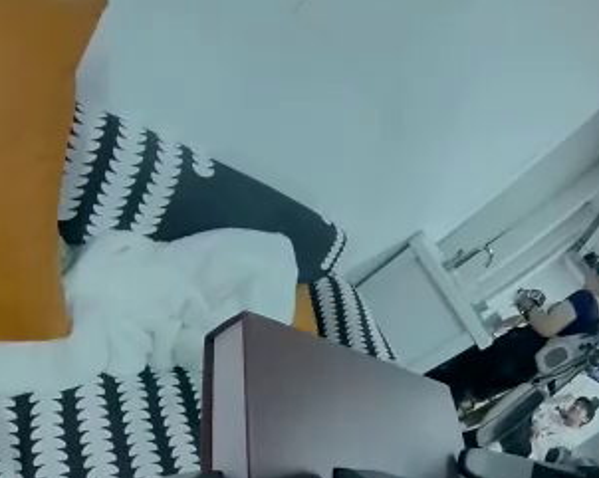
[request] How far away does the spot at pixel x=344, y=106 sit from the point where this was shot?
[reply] 65.4 cm.
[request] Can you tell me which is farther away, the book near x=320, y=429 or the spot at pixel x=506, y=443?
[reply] The spot at pixel x=506, y=443.
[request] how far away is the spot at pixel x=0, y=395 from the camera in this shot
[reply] 24.9 cm.
